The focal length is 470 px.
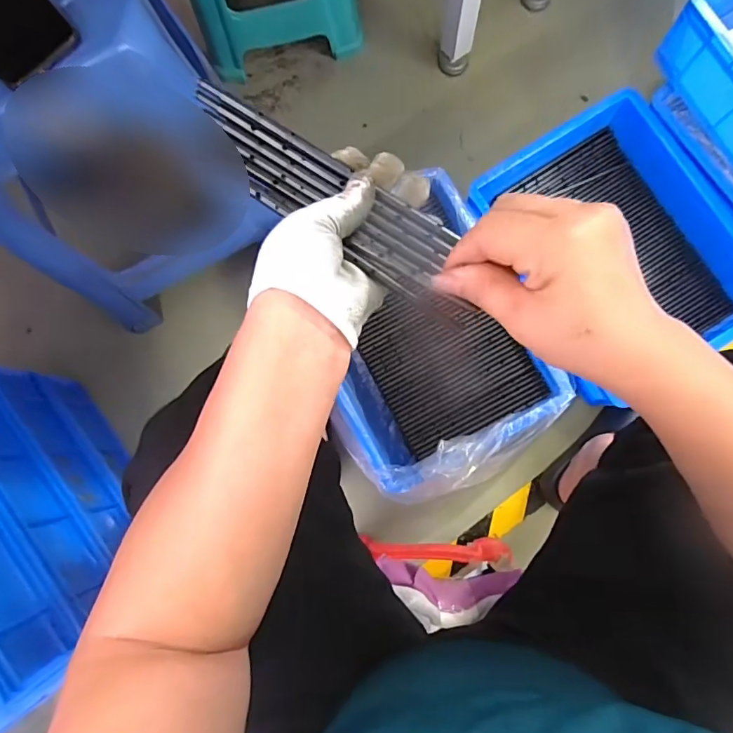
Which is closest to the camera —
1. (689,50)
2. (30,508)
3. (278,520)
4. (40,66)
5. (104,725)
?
(104,725)

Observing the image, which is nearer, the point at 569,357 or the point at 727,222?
the point at 569,357

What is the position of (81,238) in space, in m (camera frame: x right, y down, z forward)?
(-0.353, -0.157, 0.602)

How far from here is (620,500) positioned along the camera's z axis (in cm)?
41.4

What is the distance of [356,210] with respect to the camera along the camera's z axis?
0.296 metres

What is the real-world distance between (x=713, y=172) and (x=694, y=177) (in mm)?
25

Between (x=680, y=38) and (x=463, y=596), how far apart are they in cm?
82.8

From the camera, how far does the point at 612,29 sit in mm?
881

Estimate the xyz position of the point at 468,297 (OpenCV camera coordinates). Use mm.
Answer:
(58, -38, 265)

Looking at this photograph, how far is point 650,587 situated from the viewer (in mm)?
384

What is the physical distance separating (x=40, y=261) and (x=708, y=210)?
95.5cm

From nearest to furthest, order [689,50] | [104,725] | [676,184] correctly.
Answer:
[104,725] < [689,50] < [676,184]

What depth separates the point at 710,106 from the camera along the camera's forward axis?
703 millimetres

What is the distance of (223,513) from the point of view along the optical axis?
10.01 inches

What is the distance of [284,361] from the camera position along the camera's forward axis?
0.260m

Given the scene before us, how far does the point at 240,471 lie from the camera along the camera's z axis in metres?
0.257

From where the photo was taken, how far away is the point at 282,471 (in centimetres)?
26.5

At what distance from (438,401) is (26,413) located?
1.858 feet

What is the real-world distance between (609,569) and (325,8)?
0.898m

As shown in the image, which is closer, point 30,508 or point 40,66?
point 40,66

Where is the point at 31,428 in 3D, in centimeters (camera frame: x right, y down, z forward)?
(-43.6, 8.3, 62.6)

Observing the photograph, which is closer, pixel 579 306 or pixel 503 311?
pixel 579 306

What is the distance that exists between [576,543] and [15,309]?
106.5 cm
